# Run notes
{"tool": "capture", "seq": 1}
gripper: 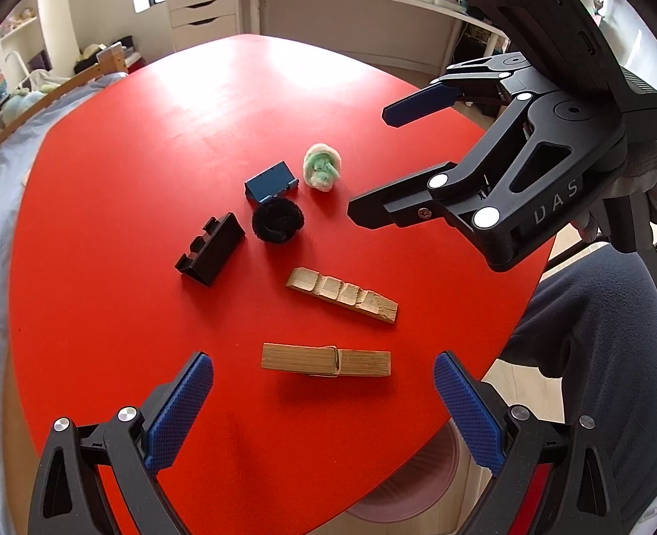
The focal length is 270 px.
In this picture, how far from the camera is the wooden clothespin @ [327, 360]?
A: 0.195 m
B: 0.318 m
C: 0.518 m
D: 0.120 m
D
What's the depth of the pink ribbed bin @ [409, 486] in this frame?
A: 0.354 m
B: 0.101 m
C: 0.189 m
A
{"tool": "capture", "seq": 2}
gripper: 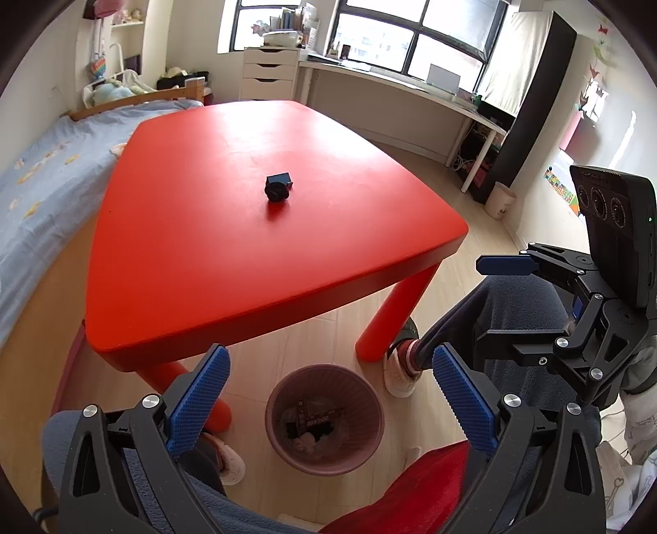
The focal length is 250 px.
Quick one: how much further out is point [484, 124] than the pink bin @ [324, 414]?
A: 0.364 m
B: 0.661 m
B
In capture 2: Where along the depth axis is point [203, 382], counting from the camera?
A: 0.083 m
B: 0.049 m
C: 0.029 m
A
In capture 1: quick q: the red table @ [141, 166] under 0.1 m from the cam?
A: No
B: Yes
A
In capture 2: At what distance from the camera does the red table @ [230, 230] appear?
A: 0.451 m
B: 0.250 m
B
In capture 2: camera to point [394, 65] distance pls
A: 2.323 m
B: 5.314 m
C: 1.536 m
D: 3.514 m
C
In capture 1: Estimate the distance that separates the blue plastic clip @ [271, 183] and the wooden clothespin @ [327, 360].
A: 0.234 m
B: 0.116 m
B
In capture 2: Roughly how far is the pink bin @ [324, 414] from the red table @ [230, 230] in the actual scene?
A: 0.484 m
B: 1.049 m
A
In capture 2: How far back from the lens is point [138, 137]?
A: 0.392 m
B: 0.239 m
A
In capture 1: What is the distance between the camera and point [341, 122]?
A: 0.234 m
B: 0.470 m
A
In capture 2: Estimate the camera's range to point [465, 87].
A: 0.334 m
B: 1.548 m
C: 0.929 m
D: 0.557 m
B
